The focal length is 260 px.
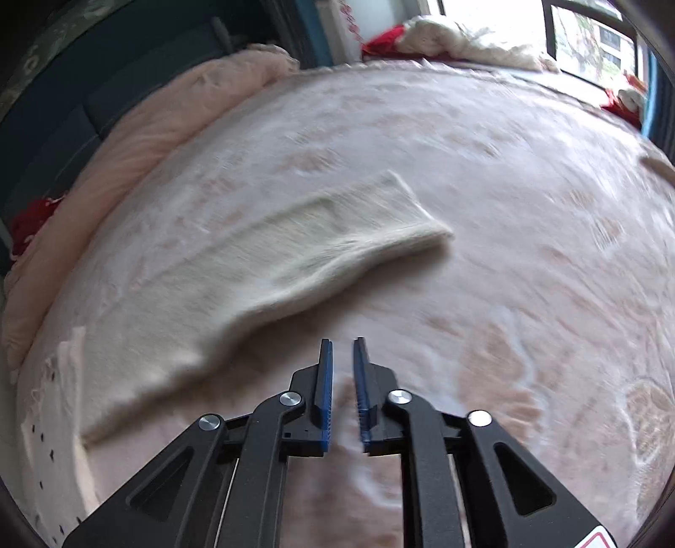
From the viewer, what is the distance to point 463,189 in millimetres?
196

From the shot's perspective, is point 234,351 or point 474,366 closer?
point 474,366

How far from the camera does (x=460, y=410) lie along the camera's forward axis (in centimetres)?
10.6

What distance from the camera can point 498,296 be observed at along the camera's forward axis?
0.443 ft

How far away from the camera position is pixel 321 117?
40.4 cm

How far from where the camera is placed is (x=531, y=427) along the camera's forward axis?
0.087 meters

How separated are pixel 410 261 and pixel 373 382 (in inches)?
3.98

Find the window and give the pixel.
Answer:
(591, 38)

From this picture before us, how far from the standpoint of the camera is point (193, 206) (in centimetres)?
33.2

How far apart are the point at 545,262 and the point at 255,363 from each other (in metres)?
0.202

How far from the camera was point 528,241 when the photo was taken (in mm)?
149

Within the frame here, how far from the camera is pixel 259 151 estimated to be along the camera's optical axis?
0.384 meters

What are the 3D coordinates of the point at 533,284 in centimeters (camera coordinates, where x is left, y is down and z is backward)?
(-12.2, 0.0, -13.1)

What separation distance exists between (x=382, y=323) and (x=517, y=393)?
0.086 metres

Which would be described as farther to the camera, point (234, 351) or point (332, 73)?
point (332, 73)

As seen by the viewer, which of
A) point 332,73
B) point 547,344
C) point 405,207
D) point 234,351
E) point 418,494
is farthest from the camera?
point 332,73

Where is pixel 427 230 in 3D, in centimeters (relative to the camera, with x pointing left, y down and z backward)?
(-5.8, -3.5, -16.3)
